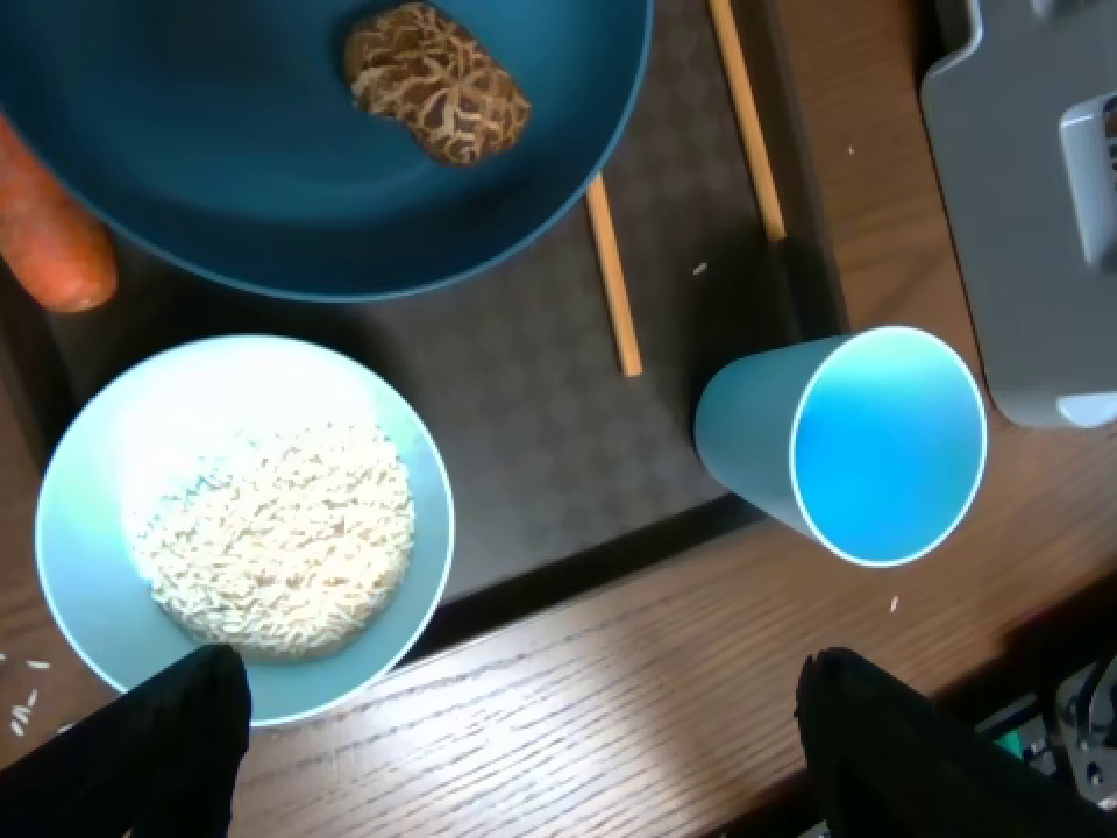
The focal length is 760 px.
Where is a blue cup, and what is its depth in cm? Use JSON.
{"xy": [857, 443], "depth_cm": 28.7}
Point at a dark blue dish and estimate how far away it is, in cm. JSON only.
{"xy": [296, 140], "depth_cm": 26.1}
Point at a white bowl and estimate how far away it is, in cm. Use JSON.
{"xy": [247, 524], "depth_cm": 25.4}
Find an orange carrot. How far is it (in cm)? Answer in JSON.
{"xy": [15, 199], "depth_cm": 21.8}
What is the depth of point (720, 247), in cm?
30.8
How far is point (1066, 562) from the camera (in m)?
0.38
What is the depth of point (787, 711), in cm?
33.9
